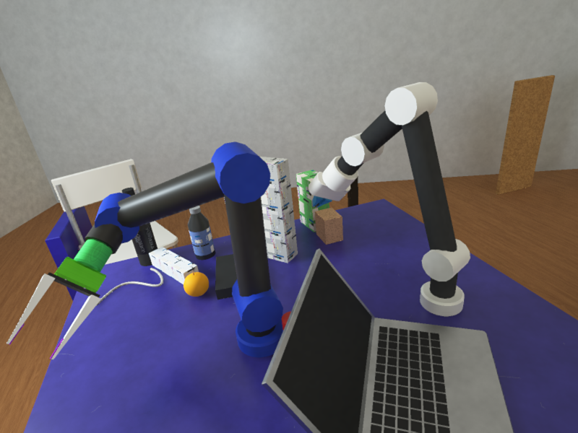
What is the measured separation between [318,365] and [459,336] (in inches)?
12.43

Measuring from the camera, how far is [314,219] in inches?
43.05

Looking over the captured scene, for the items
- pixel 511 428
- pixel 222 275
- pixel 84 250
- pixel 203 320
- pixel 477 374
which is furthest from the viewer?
pixel 222 275

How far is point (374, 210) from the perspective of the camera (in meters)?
1.213

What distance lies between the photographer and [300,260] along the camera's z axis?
977 mm

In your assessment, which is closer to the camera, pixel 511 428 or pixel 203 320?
pixel 511 428

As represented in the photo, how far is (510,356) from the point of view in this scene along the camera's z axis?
62.9 centimetres

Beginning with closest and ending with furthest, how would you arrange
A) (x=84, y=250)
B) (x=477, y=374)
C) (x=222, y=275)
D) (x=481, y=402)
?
(x=481, y=402)
(x=477, y=374)
(x=84, y=250)
(x=222, y=275)

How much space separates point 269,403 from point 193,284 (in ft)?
1.159

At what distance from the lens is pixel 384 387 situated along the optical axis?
582mm

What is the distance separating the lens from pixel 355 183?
7.773 feet

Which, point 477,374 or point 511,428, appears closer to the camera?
point 511,428

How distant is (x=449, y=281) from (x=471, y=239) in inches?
79.35

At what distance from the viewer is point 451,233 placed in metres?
0.683

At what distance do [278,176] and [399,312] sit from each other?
41.8 centimetres

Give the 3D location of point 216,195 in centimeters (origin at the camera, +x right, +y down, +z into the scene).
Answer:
(-12.1, -3.4, 58.2)

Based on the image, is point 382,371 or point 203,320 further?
point 203,320

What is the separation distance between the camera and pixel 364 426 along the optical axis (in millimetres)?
529

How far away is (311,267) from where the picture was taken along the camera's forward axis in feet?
2.101

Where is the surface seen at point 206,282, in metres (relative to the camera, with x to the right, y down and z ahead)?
(-0.203, 0.163, 0.862)

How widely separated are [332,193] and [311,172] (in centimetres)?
22.8

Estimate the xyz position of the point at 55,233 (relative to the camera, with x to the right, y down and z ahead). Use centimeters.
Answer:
(-119.8, 8.7, 180.3)

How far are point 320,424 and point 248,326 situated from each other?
22.8 cm
